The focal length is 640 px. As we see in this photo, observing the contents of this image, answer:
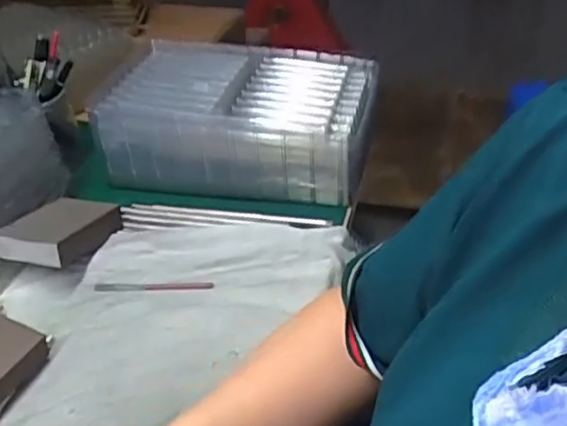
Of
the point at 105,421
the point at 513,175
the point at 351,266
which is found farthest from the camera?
the point at 105,421

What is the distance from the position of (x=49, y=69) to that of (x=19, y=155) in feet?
0.473

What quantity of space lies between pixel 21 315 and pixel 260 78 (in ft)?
1.086

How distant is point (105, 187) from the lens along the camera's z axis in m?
0.704

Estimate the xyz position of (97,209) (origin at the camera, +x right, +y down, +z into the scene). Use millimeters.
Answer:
(-187, -4, 652)

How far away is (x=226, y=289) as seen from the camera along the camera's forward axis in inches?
22.52

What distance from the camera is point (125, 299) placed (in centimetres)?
57.2

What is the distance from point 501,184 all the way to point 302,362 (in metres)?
0.186

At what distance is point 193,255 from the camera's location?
0.598 meters

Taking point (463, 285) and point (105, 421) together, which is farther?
point (105, 421)

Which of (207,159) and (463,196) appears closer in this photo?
(463,196)

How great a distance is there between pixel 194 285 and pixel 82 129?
0.320 meters

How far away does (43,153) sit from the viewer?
0.666 m

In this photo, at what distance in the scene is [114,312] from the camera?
0.558 meters

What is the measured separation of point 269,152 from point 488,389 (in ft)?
1.563

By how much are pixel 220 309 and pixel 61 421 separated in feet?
0.484

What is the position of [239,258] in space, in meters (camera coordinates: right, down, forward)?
(-0.041, 0.042, 0.590)

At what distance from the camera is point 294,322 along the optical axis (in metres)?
0.424

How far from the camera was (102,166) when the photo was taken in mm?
705

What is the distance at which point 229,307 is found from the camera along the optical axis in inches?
21.52

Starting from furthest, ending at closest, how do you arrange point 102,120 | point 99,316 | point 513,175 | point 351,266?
point 102,120 → point 99,316 → point 351,266 → point 513,175

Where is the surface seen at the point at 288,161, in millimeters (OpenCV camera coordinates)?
(5, -51, 627)

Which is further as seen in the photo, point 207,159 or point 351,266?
point 207,159
